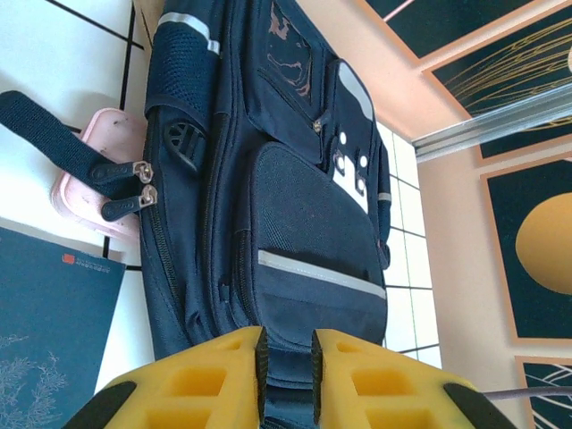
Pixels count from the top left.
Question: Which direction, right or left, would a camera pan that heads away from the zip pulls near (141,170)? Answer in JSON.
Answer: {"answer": "right"}

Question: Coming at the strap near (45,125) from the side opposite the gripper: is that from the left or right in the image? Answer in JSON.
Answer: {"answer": "left"}

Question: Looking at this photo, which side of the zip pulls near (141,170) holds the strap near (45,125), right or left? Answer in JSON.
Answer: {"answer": "left"}

